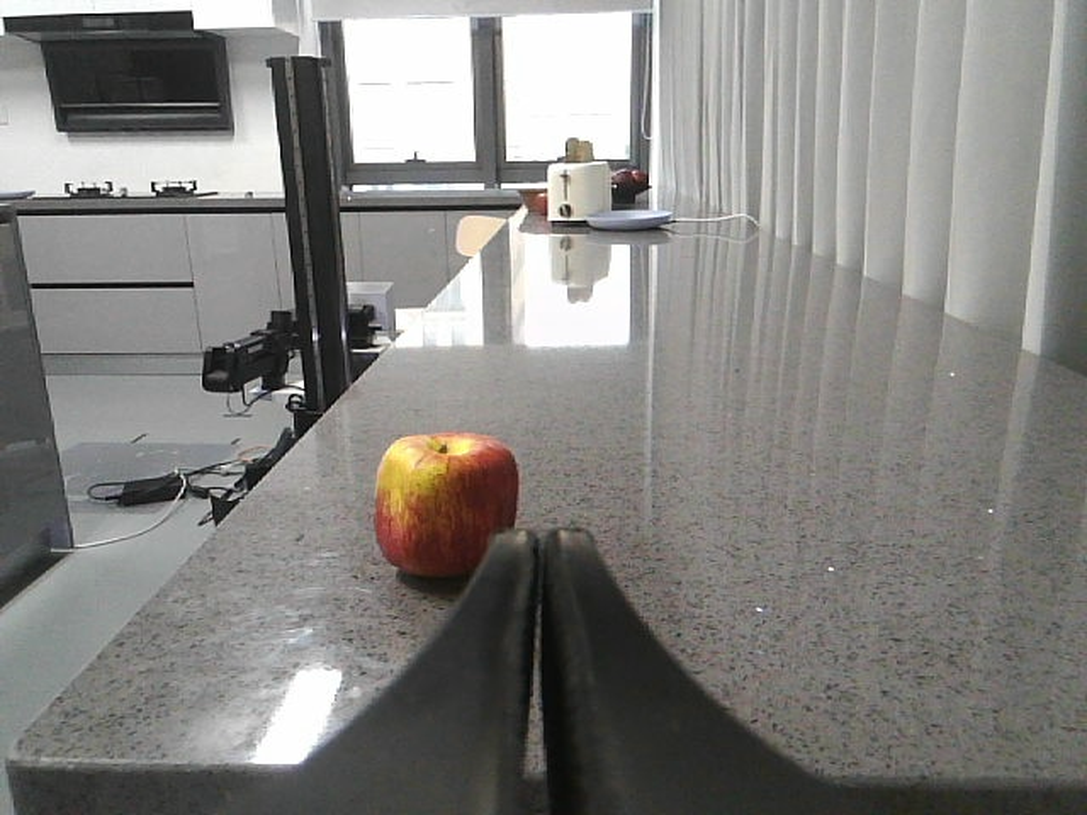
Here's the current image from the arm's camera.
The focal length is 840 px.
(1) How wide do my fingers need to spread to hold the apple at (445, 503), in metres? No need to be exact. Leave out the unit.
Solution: 0.07
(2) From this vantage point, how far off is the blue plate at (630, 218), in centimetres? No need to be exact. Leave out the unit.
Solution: 218
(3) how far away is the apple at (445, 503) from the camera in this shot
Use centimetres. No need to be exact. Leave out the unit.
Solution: 39
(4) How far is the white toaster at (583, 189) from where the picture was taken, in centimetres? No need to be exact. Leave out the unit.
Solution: 233
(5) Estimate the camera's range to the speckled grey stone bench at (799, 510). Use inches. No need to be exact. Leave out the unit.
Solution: 19
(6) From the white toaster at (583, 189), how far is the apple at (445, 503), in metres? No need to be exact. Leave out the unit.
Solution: 2.04
